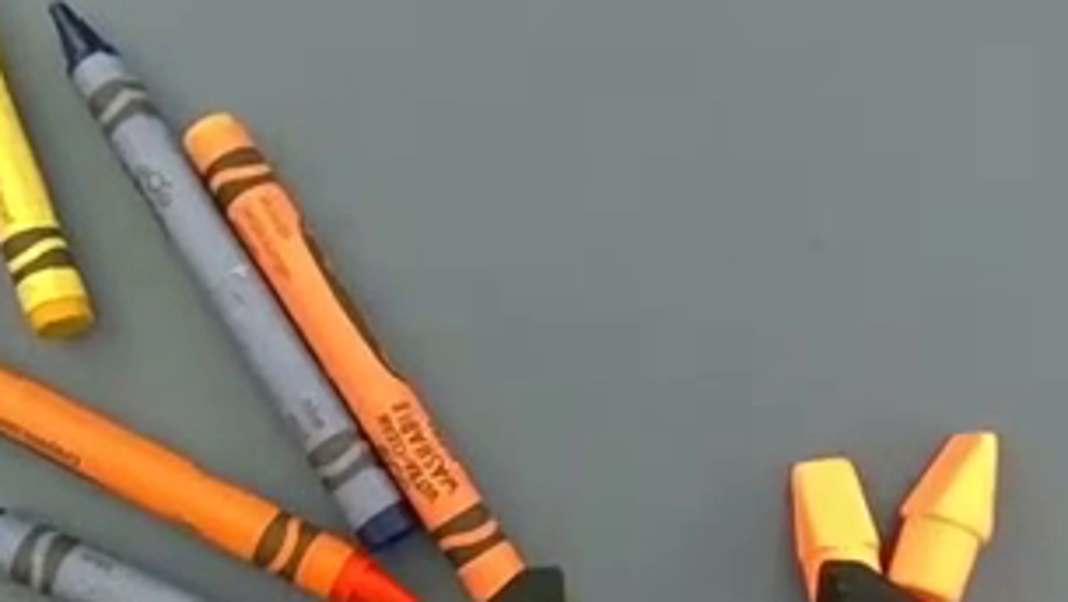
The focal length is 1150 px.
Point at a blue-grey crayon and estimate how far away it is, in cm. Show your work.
Pixel: (120, 110)
Opposite edges: (59, 6), (394, 539)
Size in pixels = sqrt((394 - 59)^2 + (539 - 6)^2) = 630 px
Actual size ≈ 9.2 cm
Depth = focal length * actual size / size in pixels = 1150 * 9.2 / 630 = 16.8 cm
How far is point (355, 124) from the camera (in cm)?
16.8
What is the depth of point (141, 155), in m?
0.161
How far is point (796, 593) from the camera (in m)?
0.161
